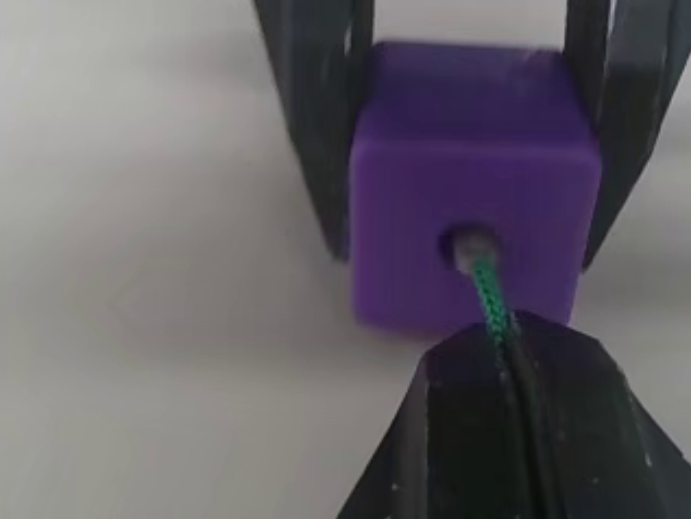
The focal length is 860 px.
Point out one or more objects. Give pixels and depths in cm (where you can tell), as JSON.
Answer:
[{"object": "purple cube", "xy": [474, 186], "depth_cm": 10.1}, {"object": "lace", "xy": [482, 293]}]

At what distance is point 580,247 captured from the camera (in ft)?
0.35

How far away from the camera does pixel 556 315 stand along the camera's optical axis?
0.360 ft

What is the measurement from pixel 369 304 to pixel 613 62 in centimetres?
4.2

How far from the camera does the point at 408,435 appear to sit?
7.1 centimetres

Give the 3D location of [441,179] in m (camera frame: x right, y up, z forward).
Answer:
(0.011, 0.009, 0.101)

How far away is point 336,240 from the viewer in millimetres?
115

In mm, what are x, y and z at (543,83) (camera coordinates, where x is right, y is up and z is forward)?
(25, 22, 108)

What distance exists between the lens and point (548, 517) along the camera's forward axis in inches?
2.38

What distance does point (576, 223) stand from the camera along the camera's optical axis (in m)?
0.10

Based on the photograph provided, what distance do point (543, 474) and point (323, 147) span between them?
56 millimetres

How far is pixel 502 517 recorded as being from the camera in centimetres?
6.0

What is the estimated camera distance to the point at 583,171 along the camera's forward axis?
0.323ft
